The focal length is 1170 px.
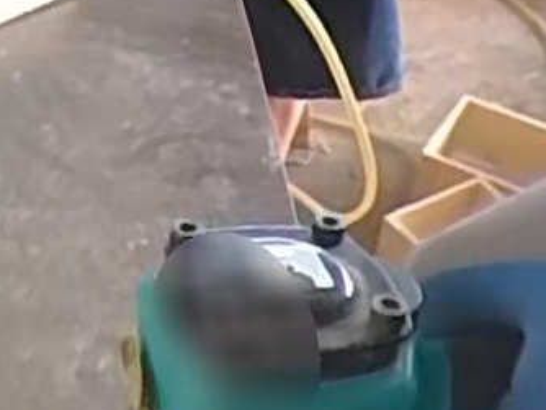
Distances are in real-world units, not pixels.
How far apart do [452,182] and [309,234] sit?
167.7cm

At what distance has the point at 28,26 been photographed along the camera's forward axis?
91.9 centimetres

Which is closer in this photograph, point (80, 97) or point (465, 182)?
point (80, 97)

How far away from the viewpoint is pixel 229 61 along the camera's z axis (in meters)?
0.910

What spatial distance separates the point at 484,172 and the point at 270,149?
115.8 centimetres

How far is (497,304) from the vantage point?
0.306 meters

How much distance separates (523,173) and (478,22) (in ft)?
2.169

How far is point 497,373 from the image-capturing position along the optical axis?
0.309m

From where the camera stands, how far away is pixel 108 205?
76.4 centimetres

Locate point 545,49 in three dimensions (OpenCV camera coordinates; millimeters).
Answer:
(574, -328, 2522)

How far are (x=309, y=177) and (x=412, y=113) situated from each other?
30.2 centimetres

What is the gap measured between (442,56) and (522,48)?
0.188 m

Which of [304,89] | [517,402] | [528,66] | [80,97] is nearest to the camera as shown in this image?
[517,402]

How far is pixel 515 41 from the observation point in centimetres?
253.4

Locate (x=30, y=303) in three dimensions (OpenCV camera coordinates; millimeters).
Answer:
(-140, 57, 672)

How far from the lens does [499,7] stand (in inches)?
104.51

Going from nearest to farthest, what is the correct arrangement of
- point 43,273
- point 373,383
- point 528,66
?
point 373,383 < point 43,273 < point 528,66

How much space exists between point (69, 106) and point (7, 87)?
5.5 cm

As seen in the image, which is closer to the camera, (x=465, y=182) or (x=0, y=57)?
(x=0, y=57)

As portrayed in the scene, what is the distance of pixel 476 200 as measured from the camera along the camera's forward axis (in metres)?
1.935

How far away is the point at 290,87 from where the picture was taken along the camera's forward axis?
1.592m

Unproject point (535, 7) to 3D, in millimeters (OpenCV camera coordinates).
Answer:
(588, -445, 2682)
